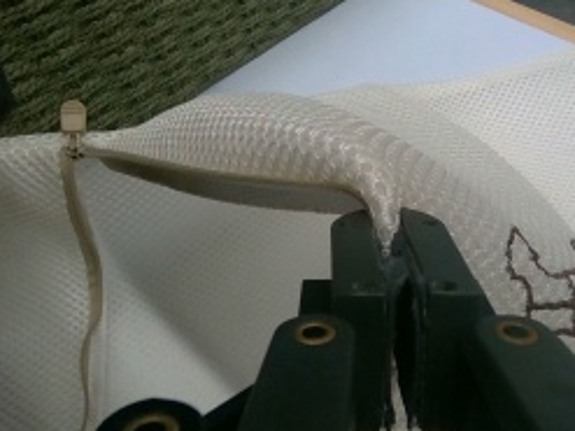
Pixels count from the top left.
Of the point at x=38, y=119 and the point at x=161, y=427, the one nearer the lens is the point at x=161, y=427.
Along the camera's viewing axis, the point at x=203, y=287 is 25.4 centimeters out.
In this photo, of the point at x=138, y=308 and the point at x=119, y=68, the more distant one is the point at x=119, y=68.
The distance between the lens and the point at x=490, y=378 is 6.2 centimeters.
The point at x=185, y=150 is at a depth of 16.2 centimeters.
